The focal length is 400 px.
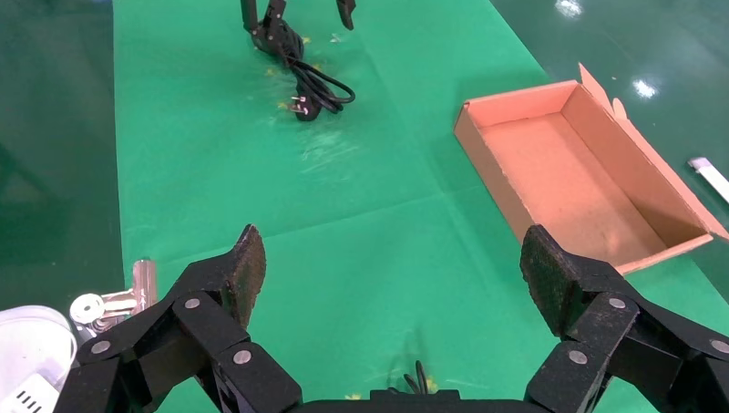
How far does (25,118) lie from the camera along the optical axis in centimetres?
130.8

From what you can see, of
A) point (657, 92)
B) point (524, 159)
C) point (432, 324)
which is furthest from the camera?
point (657, 92)

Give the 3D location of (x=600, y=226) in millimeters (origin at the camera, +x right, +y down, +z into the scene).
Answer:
(272, 23, 454)

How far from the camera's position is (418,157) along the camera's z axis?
48.6cm

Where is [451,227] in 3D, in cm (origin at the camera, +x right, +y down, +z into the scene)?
(9.6, 2.3, 43.9)

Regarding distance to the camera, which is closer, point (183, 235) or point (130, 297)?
point (130, 297)

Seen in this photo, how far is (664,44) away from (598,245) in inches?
79.95

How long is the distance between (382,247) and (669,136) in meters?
1.648

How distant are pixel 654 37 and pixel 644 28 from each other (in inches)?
2.59

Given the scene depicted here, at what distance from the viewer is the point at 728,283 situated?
49.55 inches

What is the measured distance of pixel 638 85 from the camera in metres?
1.674

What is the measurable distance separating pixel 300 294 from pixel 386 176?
0.171 m

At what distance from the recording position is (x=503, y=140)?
1.661 feet

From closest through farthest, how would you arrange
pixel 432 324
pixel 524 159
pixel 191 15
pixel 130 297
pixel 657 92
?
pixel 130 297 → pixel 432 324 → pixel 524 159 → pixel 191 15 → pixel 657 92

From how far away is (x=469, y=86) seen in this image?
568 mm

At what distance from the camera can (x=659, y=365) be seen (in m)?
0.091

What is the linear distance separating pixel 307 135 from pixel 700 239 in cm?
43.2

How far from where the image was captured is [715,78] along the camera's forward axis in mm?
1791

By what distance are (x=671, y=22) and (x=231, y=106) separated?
2.411 m

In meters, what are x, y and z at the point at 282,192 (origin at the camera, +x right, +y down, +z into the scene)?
(-0.090, -0.015, 0.438)

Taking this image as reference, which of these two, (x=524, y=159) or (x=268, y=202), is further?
(x=524, y=159)

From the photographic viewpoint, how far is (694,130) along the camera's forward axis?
157.5 cm
